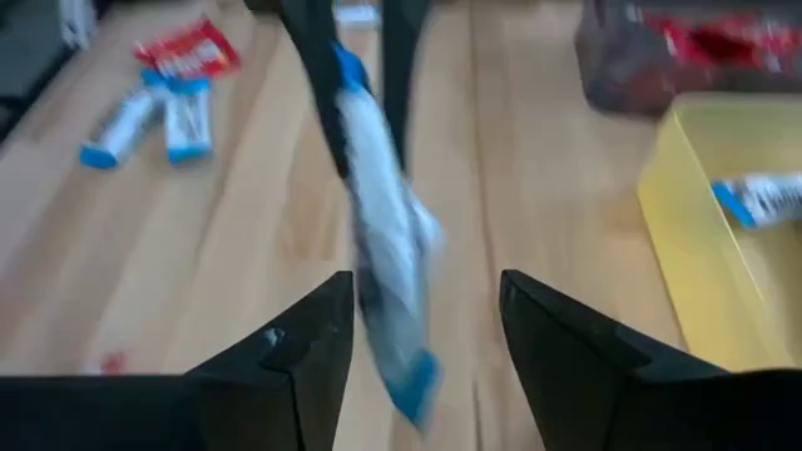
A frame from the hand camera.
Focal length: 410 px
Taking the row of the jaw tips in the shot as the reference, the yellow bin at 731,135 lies above it.
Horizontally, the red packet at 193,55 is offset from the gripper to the left.
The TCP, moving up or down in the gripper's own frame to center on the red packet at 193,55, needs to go 6.8 cm up.
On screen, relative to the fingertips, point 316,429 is lower.
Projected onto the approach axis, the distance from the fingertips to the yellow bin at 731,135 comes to 17.4 cm.
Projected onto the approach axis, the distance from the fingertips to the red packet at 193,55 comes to 29.8 cm.
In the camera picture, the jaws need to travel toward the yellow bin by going up.
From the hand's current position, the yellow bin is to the right.
